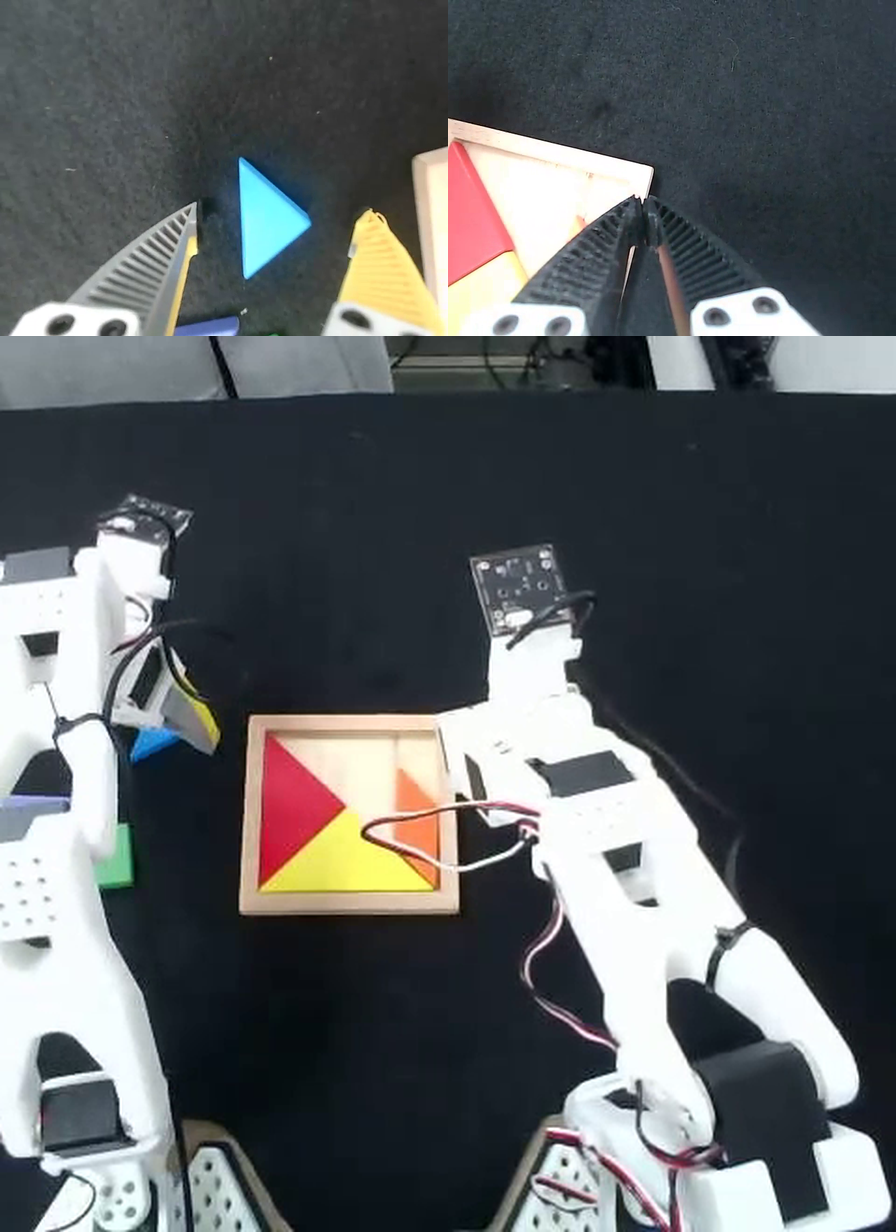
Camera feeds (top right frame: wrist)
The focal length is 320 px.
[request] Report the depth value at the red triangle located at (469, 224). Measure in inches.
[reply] 6.5 in
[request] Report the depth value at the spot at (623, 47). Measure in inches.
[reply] 7.4 in
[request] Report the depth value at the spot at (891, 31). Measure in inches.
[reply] 7.3 in
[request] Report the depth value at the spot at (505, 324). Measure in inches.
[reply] 2.9 in
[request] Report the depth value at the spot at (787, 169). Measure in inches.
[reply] 6.8 in
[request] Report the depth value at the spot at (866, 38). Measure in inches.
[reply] 7.3 in
